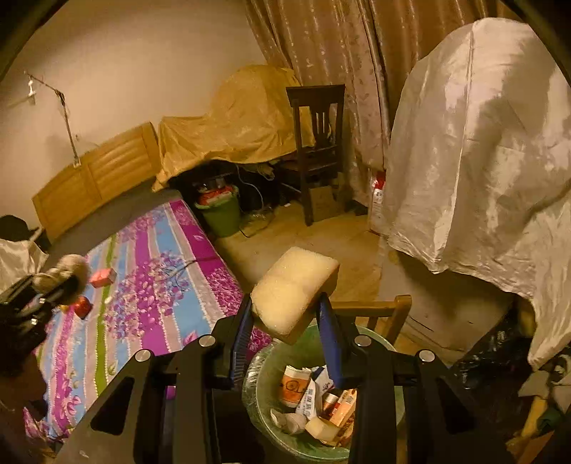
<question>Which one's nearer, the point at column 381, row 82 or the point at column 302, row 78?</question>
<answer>the point at column 381, row 82</answer>
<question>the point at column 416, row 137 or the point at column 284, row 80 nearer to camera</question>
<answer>the point at column 416, row 137</answer>
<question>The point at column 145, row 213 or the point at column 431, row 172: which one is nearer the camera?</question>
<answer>the point at column 431, row 172</answer>
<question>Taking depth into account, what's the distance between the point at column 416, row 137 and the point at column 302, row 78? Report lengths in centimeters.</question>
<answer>roughly 145.0 centimeters</answer>
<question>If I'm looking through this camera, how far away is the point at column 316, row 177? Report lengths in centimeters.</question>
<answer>roughly 149.9 centimeters</answer>
